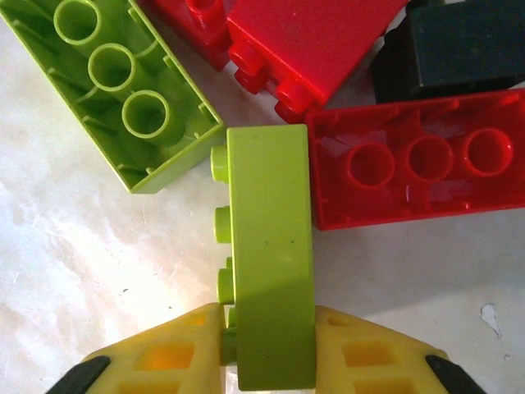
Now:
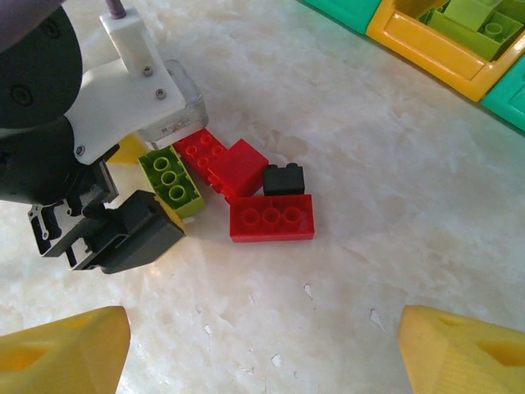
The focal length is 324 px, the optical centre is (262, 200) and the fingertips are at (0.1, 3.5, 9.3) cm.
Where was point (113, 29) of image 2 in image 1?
out of view
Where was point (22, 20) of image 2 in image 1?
out of view
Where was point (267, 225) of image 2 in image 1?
[419, 188]
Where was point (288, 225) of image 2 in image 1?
[479, 184]
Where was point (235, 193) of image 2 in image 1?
[327, 97]
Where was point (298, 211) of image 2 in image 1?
[503, 141]
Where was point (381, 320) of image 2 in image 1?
out of view
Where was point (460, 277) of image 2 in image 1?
out of view
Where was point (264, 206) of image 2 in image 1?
[406, 131]
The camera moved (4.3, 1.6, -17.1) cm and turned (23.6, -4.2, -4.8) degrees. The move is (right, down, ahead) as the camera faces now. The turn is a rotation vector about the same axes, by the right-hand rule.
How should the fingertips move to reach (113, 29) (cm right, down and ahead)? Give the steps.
Match in image 1: out of view, so can't triangulate
Estimated depth ≈ 16.8 cm
Right of the camera ≈ -7.8 cm
Down from the camera ≈ -9.0 cm
From the fingertips = (right, down, depth) - fingertips = (-7.8, -9.0, 16.8) - (0.1, 3.5, 9.3) = (-7.9, -12.5, 7.5) cm
Between the fingers? no
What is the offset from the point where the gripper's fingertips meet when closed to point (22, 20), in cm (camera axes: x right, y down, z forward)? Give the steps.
Match in image 1: out of view, so can't triangulate
Estimated depth ≈ 9.6 cm
Right of the camera = (x - centre x) · depth / focal length = (22 - 262) · 9.6 / 324 = -7.1 cm
Down from the camera = (y - centre y) · depth / focal length = (20 - 200) · 9.6 / 324 = -5.3 cm
From the fingertips = (right, down, depth) - fingertips = (-7.1, -5.3, 9.6) - (0.1, 3.5, 9.3) = (-7.2, -8.8, 0.3) cm
Between the fingers? no
